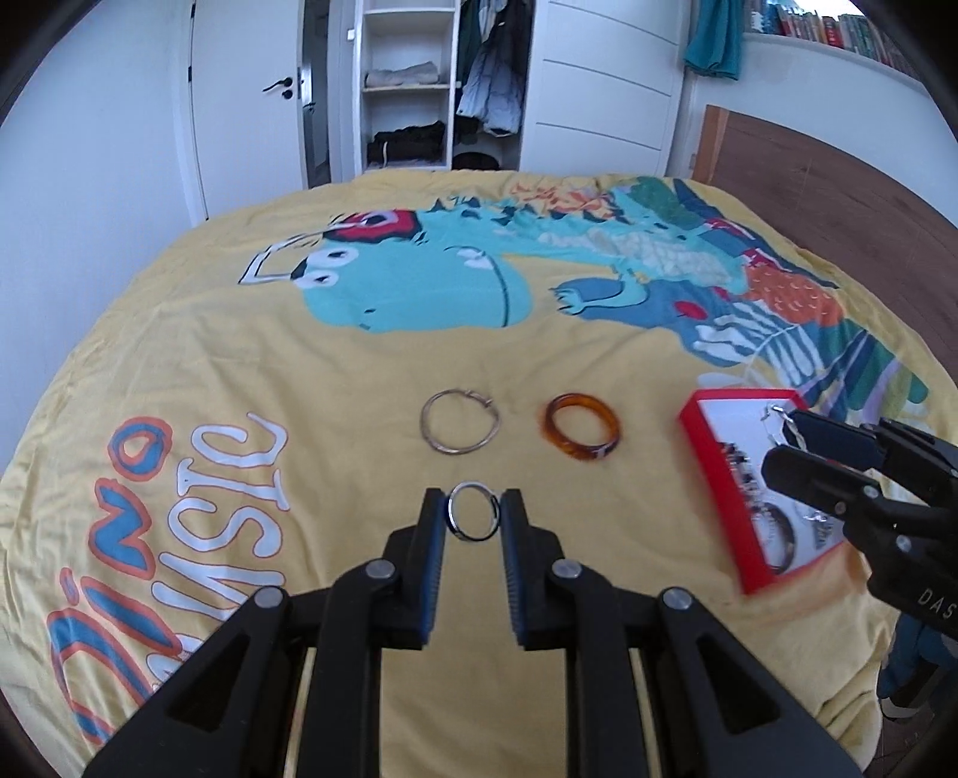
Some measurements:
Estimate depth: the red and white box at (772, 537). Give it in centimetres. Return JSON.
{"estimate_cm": 25.0}
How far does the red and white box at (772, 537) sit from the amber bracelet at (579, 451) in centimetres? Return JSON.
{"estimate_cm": 22.3}
